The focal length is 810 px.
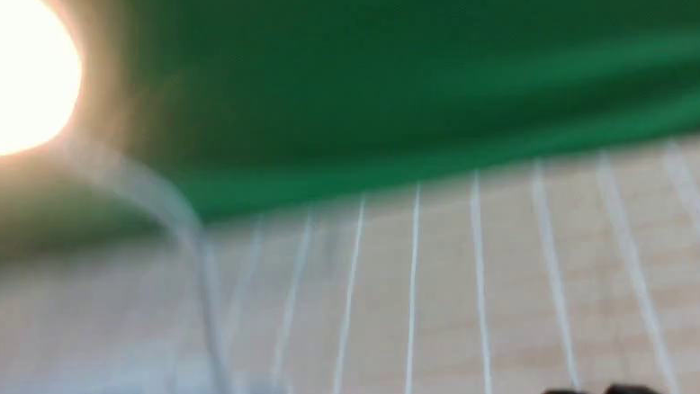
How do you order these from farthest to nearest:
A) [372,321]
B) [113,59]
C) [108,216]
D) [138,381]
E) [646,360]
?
[108,216] → [113,59] → [372,321] → [138,381] → [646,360]

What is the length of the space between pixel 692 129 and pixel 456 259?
0.215 metres

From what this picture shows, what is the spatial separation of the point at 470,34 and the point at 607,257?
0.685 ft

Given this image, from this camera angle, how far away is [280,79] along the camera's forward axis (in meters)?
0.693

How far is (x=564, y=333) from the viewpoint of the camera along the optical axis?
0.512m

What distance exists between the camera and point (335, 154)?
28.62 inches

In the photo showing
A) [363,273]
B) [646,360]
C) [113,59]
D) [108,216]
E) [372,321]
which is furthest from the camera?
[108,216]

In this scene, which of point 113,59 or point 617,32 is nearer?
point 617,32

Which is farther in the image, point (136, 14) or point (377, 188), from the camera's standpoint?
point (377, 188)

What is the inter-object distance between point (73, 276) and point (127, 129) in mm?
174

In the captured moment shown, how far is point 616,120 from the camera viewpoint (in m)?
0.676

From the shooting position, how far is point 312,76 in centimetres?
68.8

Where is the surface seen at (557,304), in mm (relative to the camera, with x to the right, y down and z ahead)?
(134, 70, 538)

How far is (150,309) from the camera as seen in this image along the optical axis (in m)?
0.699

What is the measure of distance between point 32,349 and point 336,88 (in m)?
0.351

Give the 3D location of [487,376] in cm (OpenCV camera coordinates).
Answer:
(8.3, 11.0, 50.0)

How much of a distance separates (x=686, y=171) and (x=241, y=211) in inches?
14.90

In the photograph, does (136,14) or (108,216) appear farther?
(108,216)

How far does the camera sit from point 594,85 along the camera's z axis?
2.193ft

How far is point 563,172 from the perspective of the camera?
0.673 m

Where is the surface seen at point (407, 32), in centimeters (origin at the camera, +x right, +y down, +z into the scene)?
(4.5, -13.0, 66.1)

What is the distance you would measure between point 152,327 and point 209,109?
19.7 cm

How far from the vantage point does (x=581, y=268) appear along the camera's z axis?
0.562 metres
